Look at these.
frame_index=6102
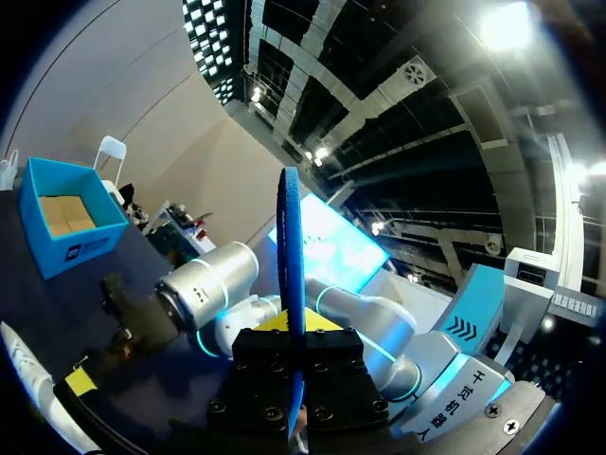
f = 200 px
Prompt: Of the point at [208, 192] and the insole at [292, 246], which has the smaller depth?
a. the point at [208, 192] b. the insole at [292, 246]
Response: b. the insole at [292, 246]

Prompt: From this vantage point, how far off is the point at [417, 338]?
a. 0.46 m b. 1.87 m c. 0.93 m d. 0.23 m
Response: a. 0.46 m

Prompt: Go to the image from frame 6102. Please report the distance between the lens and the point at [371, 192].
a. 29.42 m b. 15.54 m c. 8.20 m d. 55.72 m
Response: c. 8.20 m

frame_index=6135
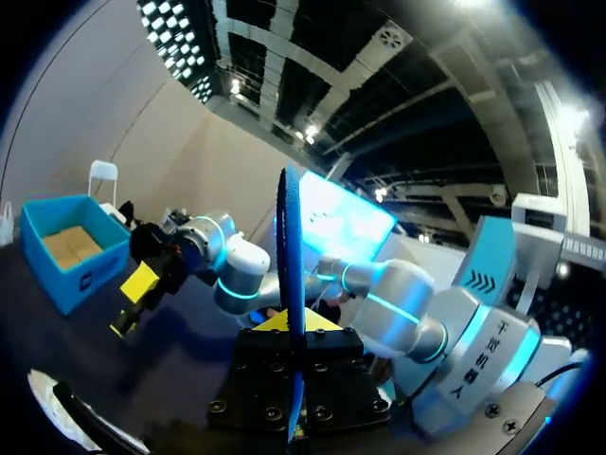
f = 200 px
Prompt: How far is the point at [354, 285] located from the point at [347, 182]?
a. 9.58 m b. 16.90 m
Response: a. 9.58 m

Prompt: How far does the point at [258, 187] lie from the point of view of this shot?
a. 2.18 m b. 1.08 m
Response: a. 2.18 m

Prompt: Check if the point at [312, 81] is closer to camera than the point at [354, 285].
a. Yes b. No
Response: b. No

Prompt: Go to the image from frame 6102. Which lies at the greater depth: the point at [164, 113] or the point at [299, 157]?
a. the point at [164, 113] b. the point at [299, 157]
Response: b. the point at [299, 157]

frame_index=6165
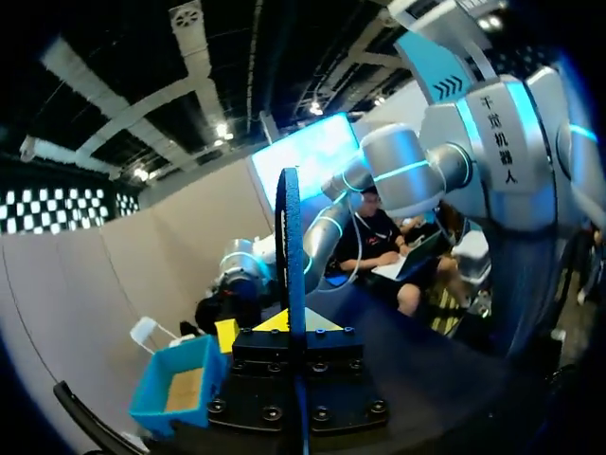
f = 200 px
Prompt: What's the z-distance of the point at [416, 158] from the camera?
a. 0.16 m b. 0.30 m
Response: b. 0.30 m

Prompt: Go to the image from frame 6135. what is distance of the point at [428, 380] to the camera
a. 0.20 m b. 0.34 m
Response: b. 0.34 m

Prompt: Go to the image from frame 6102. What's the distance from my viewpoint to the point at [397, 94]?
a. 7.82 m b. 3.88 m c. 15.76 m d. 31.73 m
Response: b. 3.88 m

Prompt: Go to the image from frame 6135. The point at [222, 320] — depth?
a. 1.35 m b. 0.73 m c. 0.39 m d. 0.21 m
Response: b. 0.73 m

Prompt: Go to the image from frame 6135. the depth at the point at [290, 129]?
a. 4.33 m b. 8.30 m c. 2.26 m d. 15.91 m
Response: b. 8.30 m

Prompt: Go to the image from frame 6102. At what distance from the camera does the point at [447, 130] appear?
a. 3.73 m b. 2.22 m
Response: a. 3.73 m

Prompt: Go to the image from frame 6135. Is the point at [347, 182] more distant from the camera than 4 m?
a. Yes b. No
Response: a. Yes

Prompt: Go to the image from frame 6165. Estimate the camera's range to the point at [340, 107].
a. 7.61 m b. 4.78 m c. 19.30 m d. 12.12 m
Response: a. 7.61 m

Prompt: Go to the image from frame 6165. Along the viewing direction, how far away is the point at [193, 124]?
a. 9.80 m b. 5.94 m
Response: b. 5.94 m

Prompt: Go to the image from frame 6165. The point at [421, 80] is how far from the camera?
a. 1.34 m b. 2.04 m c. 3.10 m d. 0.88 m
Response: a. 1.34 m

